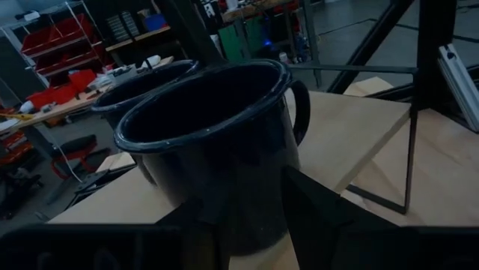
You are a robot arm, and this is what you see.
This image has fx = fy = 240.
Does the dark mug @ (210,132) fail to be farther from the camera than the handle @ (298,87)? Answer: yes
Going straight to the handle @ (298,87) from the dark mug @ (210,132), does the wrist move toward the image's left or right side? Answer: right
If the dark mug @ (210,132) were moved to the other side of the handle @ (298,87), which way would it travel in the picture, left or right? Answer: right
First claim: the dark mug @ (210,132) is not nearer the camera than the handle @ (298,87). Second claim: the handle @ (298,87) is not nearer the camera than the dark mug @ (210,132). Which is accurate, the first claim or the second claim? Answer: the second claim
